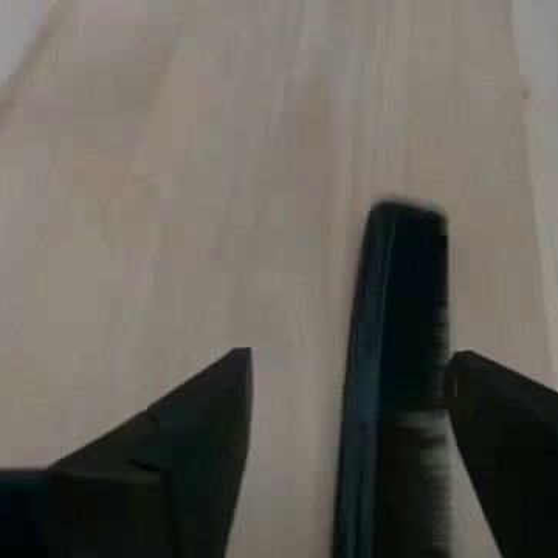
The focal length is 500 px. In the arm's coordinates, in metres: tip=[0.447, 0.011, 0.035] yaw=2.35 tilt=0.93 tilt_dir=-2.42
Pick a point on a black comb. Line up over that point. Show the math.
Black comb: at (397, 341)
Going straight down, the gripper lands at: (327, 415)
Gap right in the image ≈ 0.020 m
Gap up in the image ≈ 0.021 m
Image right, in the arm's axes = (cos(yaw), sin(yaw)) = (cos(2.35), sin(2.35)) = (-0.703, 0.711)
Image up, in the arm's axes = (-sin(yaw), cos(yaw)) = (-0.711, -0.703)
Move = gap right × image right + gap up × image up = 0.020 × (-0.703, 0.711) + 0.021 × (-0.711, -0.703) = (-0.029, -0.001) m
Target = tip + move = (0.447, 0.011) + (-0.029, -0.001) = (0.418, 0.010) m
Distance to move = √((-0.029)² + (-0.001)²) = 0.029 m
Lined up already (within 0.02 m)? 0.029 ≥ 0.02, so no
